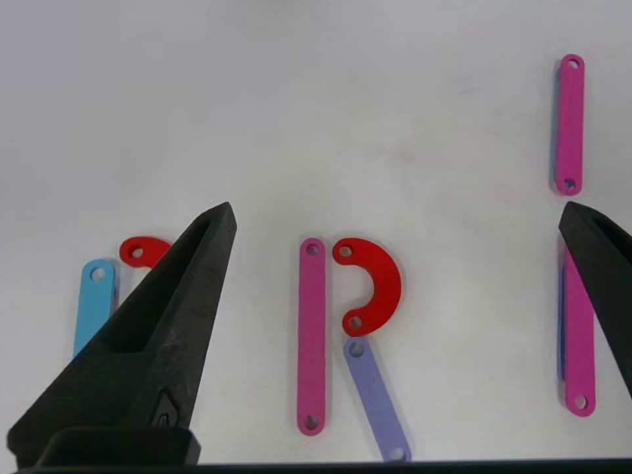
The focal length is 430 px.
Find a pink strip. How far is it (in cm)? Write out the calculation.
Pixel: (313, 251)
Edges: (311, 435), (313, 238)
Apparent size = sqrt((313 - 311)^2 + (435 - 238)^2) = 197 px
True size ≈ 12.9 cm
Distance = focal length * true size / apparent size = 430 * 12.9 / 197 = 28.2 cm
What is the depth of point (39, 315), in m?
0.280
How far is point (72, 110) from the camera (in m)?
0.327
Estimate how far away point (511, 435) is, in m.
0.281
